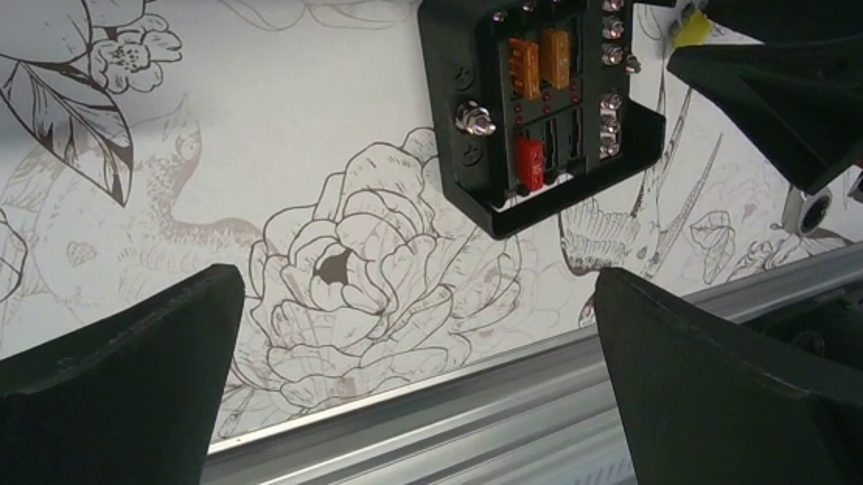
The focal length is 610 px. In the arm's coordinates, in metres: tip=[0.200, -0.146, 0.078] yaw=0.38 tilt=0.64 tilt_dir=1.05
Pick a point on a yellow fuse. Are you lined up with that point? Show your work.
Yellow fuse: pixel (555, 42)
Spot straight below the gripper: (294, 165)
Error right in the picture ~ 0.080 m
Error up in the picture ~ 0.039 m
Picture right, in the arm's axes = (cos(yaw), sin(yaw)) = (cos(0.38), sin(0.38)) = (0.929, 0.371)
Picture up, in the arm's axes = (-sin(yaw), cos(yaw)) = (-0.371, 0.929)
Move = error right * picture right + error up * picture up = 0.080 * (0.929, 0.371) + 0.039 * (-0.371, 0.929) = (0.060, 0.066) m
Goal = tip + move = (0.200, -0.146) + (0.060, 0.066) = (0.260, -0.080) m
Distance to move = sqrt(0.060**2 + 0.066**2) = 0.089 m
Lined up (within 0.02 m)? 0.089 >= 0.02, so no
